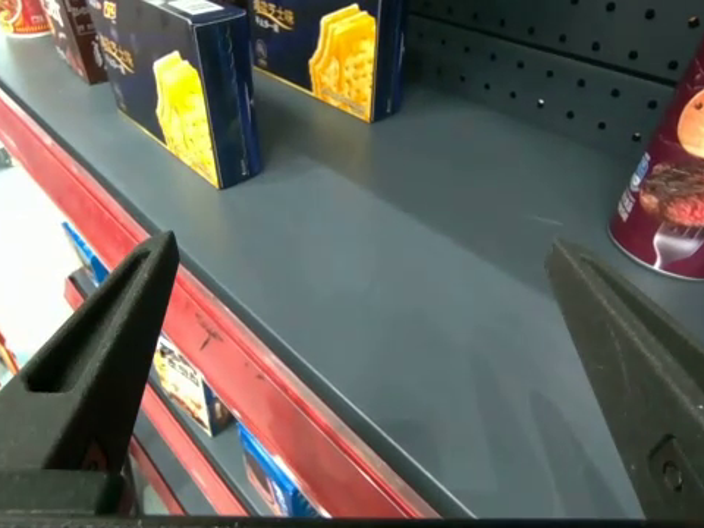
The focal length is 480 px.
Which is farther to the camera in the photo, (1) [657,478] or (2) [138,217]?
(2) [138,217]

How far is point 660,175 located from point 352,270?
0.177m

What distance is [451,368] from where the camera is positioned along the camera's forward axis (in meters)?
0.239

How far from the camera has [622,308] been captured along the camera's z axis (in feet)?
0.319

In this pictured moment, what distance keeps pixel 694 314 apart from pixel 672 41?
0.184m

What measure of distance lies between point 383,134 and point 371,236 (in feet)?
0.412

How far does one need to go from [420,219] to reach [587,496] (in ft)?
0.584

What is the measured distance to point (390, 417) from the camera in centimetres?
21.9

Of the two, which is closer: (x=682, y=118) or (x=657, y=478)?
(x=657, y=478)

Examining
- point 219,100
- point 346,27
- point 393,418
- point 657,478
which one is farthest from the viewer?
point 346,27

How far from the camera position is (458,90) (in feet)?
1.460

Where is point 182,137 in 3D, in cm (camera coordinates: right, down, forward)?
(-12.2, -9.1, 34.0)

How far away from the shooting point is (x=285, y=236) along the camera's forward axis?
30.3cm

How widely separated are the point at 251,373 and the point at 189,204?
13.6cm

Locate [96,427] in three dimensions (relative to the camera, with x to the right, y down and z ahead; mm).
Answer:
(-42, 27, 77)

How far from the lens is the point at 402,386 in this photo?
9.11 inches

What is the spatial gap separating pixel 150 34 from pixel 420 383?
0.273 meters

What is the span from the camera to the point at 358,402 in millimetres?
223

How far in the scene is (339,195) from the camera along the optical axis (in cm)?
33.3

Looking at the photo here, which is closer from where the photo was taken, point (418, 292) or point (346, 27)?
point (418, 292)

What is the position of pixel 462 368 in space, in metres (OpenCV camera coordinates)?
(0.054, 0.051, 0.239)

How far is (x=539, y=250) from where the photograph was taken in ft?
0.973

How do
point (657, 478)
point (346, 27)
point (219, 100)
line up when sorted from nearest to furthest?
point (657, 478)
point (219, 100)
point (346, 27)
